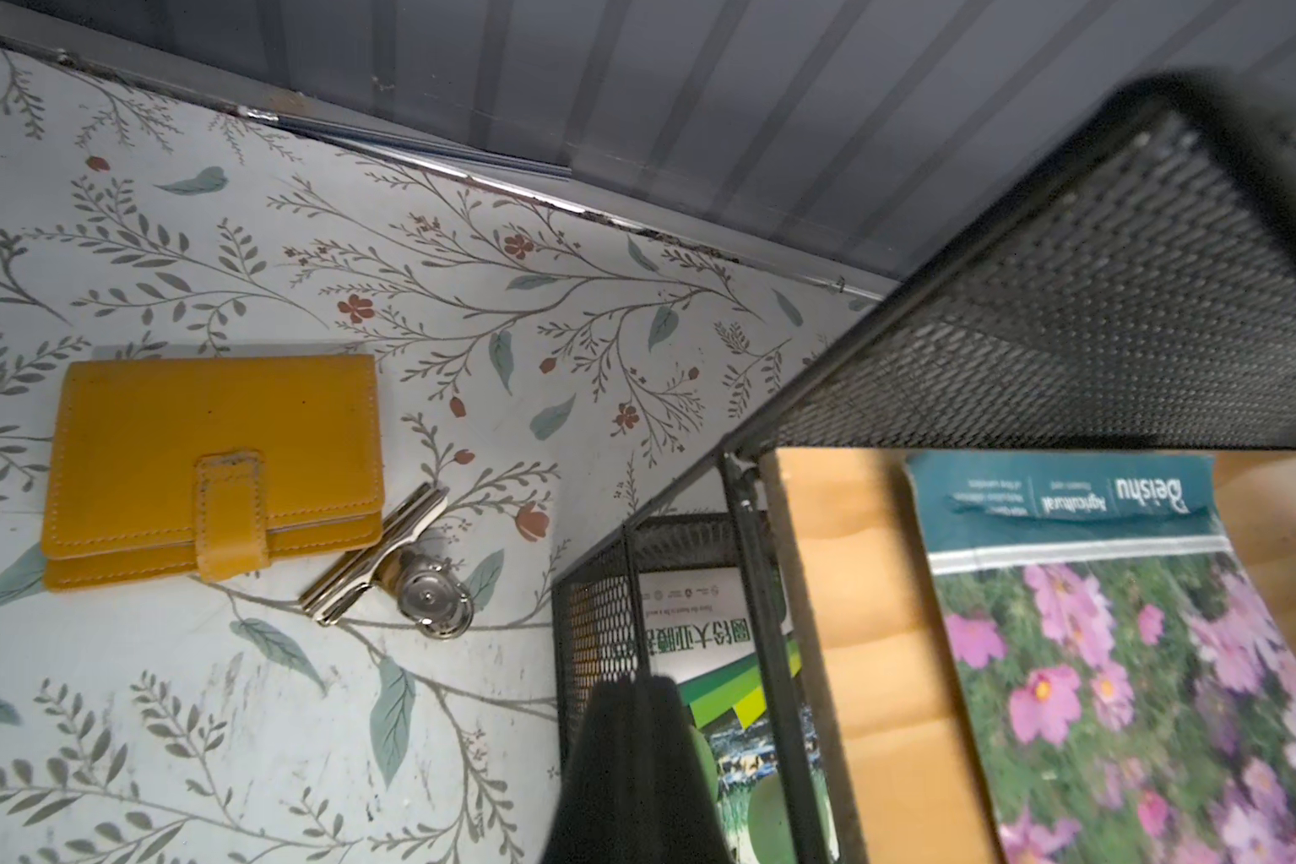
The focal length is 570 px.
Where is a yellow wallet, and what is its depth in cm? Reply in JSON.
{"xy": [211, 465], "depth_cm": 21.0}
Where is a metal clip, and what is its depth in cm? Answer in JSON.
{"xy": [395, 573], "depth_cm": 23.0}
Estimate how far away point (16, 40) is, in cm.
28.6
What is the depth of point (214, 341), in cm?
24.7
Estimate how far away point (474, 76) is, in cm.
32.8
